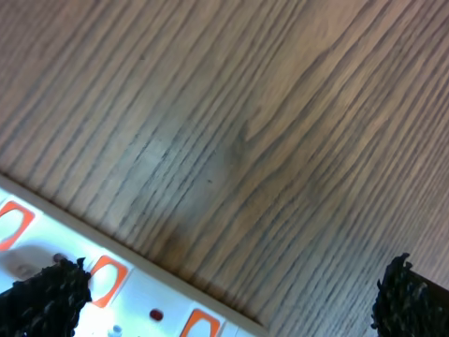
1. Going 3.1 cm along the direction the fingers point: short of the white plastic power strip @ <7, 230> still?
Yes.
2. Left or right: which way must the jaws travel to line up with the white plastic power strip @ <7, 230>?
left
